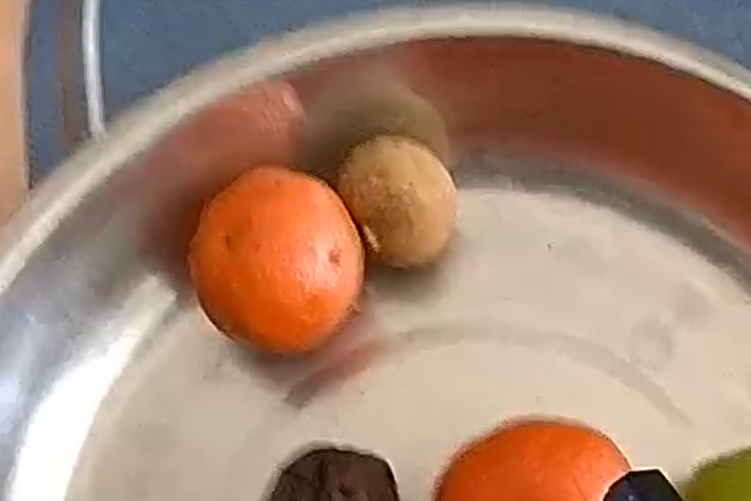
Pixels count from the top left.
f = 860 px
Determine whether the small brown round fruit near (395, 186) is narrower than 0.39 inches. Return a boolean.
false
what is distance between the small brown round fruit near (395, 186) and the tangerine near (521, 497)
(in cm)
roughly 6.9 centimeters
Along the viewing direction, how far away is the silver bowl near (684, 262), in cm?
roughly 17.4 centimeters
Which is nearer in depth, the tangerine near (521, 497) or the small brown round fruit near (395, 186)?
the tangerine
